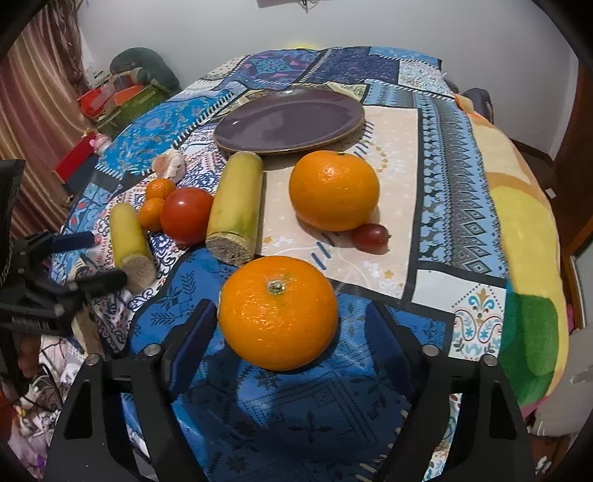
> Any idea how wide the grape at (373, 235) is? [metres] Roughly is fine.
0.03 m.
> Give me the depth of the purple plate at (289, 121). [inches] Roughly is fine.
11 in.
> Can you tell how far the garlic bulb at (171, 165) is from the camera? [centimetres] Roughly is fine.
24 cm.
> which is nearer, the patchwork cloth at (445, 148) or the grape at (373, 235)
The grape.
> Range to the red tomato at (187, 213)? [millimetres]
161 mm.
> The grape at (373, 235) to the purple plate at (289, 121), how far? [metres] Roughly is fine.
0.21 m.
